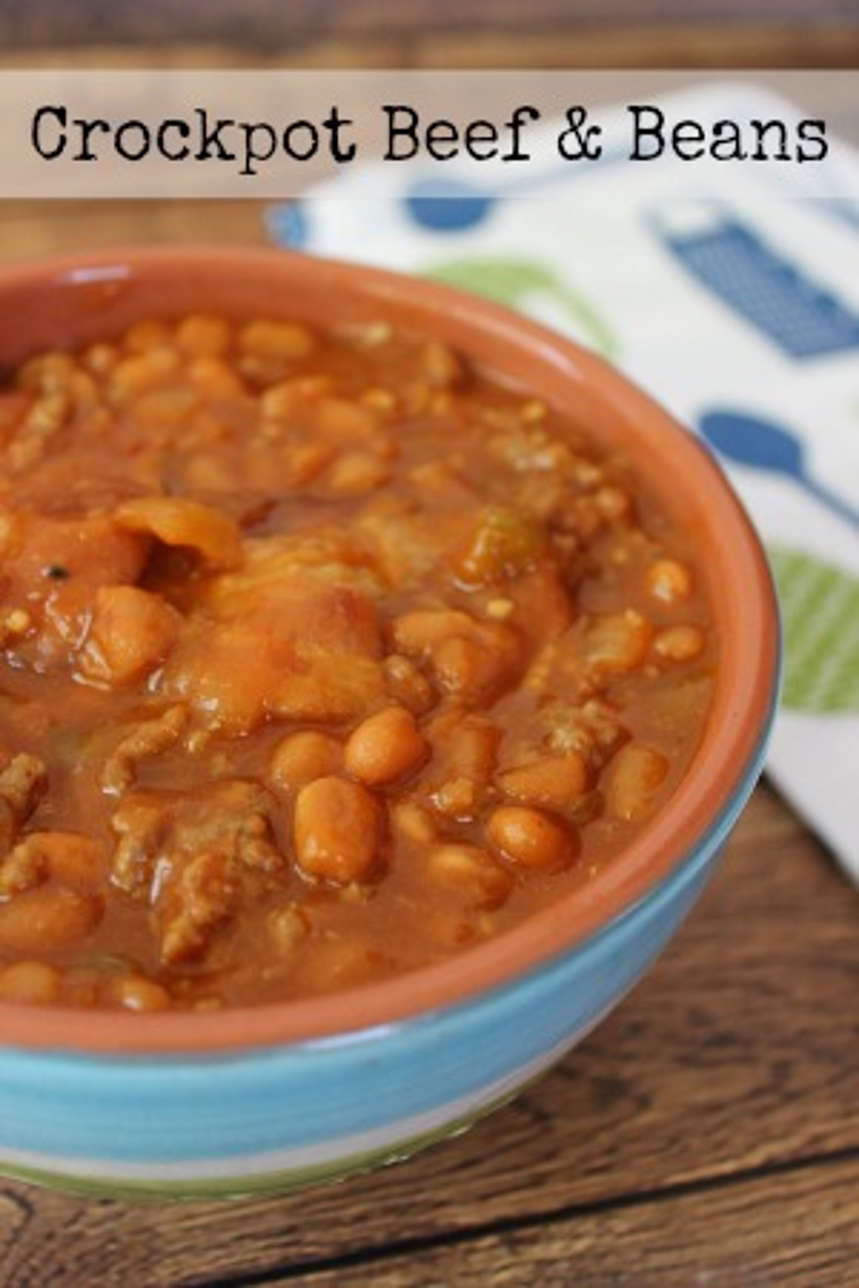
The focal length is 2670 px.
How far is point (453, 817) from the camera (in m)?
0.30
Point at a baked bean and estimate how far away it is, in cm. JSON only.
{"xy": [336, 831], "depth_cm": 28.7}
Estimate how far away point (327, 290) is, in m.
0.36
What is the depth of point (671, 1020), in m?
0.33
